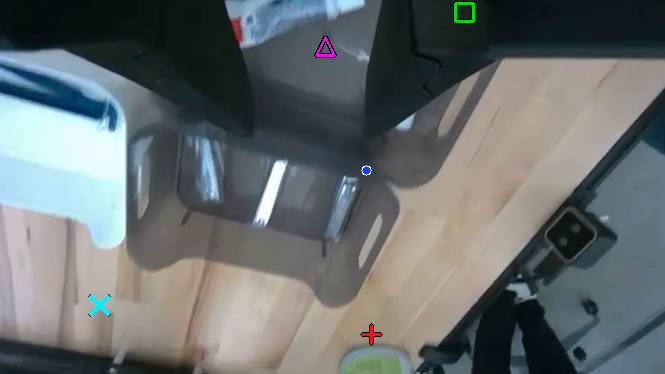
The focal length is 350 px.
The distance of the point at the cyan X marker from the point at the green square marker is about 54 cm.
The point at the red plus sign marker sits 48 cm from the camera.
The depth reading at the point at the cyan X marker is 45 cm.
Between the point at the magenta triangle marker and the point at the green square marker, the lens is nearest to the point at the green square marker.
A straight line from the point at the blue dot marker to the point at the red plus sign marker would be 31 cm long.
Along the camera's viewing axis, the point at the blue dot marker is 27 cm out.
